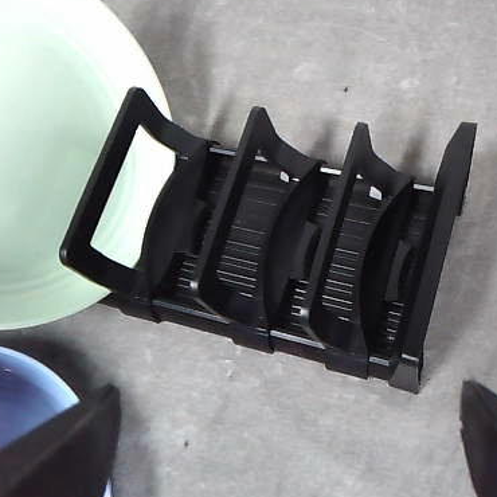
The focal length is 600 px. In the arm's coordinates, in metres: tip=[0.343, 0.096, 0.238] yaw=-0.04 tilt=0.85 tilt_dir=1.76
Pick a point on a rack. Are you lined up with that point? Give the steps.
Rack: pixel (294, 253)
Going straight down, the gripper lands at: (388, 490)
Offset right in the image ~ -0.043 m
Offset up in the image ~ 0.124 m
Image right, in the arm's axes = (cos(yaw), sin(yaw)) = (cos(-0.04), sin(-0.04)) = (0.999, -0.040)
Image up, in the arm's axes = (-sin(yaw), cos(yaw)) = (0.040, 0.999)
Move = offset right * image right + offset up * image up = -0.043 * (0.999, -0.040) + 0.124 * (0.040, 0.999) = (-0.038, 0.126) m
Target = tip + move = (0.343, 0.096) + (-0.038, 0.126) = (0.305, 0.222) m
Length of the move = sqrt((-0.038)**2 + 0.126**2) = 0.132 m
Lined up (within 0.02 m)? 0.132 >= 0.02, so no
